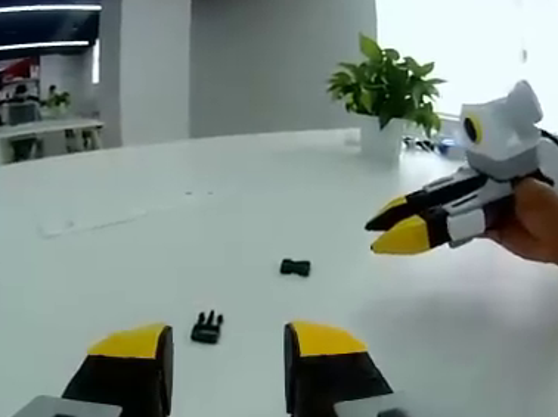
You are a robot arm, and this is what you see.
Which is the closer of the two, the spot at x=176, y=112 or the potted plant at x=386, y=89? The potted plant at x=386, y=89 is the nearer one.
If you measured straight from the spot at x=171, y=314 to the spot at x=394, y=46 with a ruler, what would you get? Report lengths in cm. Around 247.1 cm.
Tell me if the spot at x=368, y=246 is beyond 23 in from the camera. no
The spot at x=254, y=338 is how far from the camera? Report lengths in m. Close to 0.216 m.
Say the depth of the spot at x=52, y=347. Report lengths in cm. It's roughly 16.4 cm from the lens.
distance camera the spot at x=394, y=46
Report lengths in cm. Somewhere near 206.7 cm.
